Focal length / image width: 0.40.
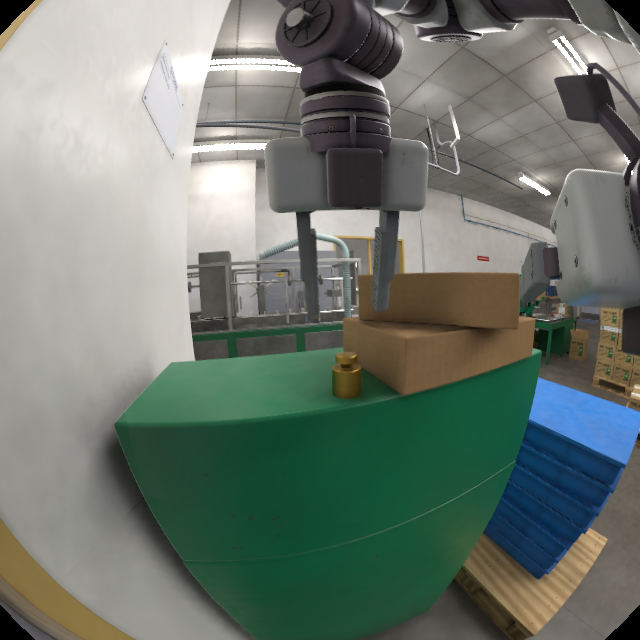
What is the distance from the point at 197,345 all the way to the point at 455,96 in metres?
3.668

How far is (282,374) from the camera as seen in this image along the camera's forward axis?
322mm

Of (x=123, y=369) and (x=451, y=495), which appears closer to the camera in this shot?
(x=123, y=369)

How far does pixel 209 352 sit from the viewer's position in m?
2.056

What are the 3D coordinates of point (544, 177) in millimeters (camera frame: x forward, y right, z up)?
(3043, 4282, 2718)

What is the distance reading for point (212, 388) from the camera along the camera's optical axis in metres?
0.273

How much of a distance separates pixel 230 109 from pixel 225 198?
4.949ft

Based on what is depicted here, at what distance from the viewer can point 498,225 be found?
17.979 feet

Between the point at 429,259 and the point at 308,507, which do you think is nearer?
the point at 308,507

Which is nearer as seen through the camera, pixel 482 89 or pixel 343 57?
pixel 343 57

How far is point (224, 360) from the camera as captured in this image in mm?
389

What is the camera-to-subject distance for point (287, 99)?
208.0cm

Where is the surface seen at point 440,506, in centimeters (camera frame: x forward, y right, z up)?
(30.3, 19.1, -29.6)

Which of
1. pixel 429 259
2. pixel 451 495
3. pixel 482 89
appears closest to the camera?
pixel 451 495

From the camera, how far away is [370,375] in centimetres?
30.5

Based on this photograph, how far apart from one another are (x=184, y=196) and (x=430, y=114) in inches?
125.53

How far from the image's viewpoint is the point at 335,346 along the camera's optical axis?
235.5 centimetres

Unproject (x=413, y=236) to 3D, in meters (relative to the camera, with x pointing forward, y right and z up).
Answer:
(4.765, 1.877, 1.676)

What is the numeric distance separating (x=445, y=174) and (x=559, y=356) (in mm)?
3932

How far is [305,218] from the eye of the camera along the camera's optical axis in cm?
17.4

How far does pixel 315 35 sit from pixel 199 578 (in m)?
0.585

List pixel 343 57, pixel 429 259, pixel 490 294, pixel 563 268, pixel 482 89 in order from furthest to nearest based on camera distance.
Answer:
1. pixel 429 259
2. pixel 482 89
3. pixel 490 294
4. pixel 343 57
5. pixel 563 268

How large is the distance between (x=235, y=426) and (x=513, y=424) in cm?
42.6
